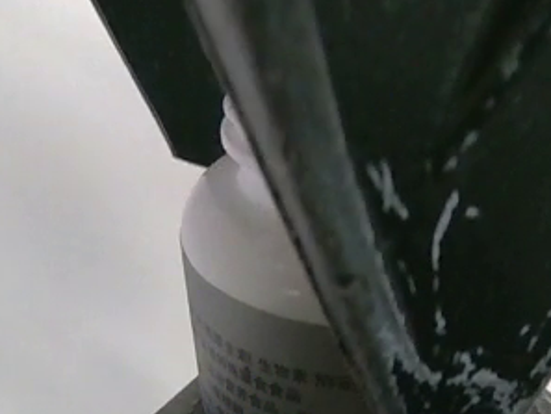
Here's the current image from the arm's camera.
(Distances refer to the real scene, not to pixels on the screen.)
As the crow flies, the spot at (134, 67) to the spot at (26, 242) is 32 cm.
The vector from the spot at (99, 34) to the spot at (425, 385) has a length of 43 cm.
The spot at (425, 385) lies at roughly 6 cm from the camera.
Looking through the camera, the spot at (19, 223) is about 43 cm away.
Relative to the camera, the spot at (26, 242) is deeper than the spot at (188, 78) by 29 cm.
